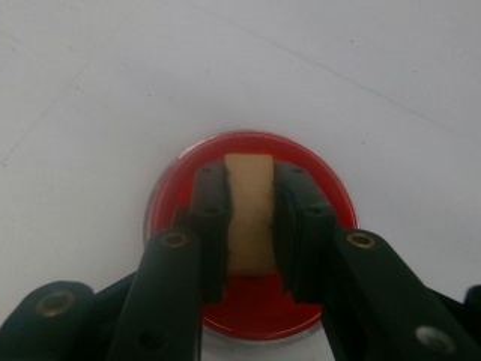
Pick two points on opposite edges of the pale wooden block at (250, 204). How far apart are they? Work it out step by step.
True size ≈ 3.5 cm
Endpoints: (249, 155), (252, 275)
Apparent size = sqrt((252 - 249)^2 + (275 - 155)^2) = 120 px
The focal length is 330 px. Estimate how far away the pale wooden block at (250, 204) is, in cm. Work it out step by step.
Distance = focal length * true size / apparent size = 330 * 3.5 / 120 = 9.6 cm
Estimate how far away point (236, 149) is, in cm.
12.9
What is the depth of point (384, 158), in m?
0.151
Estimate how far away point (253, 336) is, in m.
0.105
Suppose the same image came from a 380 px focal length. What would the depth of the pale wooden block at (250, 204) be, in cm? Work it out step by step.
Distance = focal length * true size / apparent size = 380 * 3.5 / 120 = 11.1 cm
